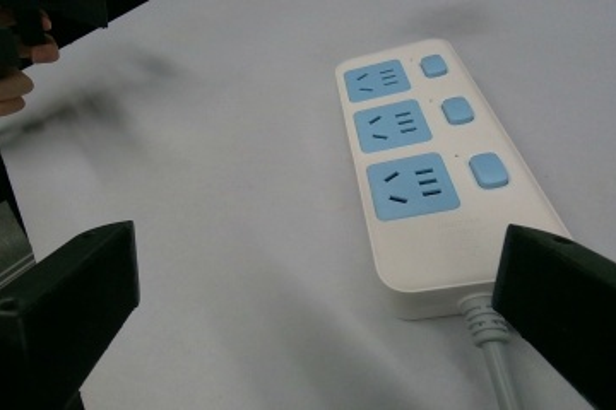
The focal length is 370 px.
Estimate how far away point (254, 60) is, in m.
0.337
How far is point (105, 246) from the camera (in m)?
0.071
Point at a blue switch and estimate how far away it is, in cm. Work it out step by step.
Position in the image: (485, 163)
Edge pixels: (474, 176), (501, 166)
Size in the image = sqrt((501 - 474)**2 + (176 - 166)**2) = 29 px
Real size ~ 1.2 cm
Depth = focal length * real size / size in the image = 370 * 1.2 / 29 = 15.3 cm
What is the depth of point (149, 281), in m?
0.214
